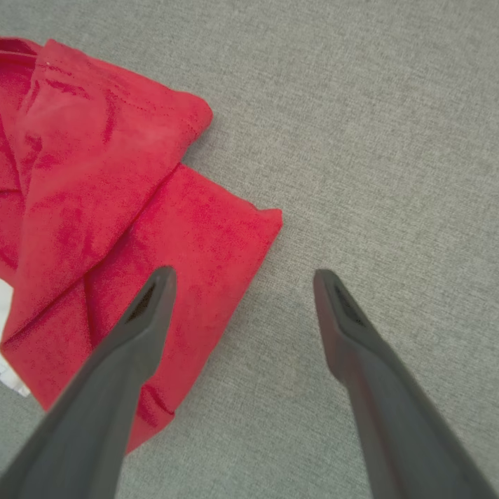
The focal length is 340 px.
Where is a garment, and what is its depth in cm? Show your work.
Location: (24, 140)
Edge pixels: (5, 281), (194, 97)
Size in pixels = sqrt((194 - 5)**2 + (281 - 97)**2) = 264 px
Real size ~ 14.1 cm
Distance from the camera = focal length * real size / size in pixels = 340 * 14.1 / 264 = 18.2 cm
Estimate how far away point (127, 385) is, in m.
0.07
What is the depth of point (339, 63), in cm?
19.3
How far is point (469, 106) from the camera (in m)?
0.18
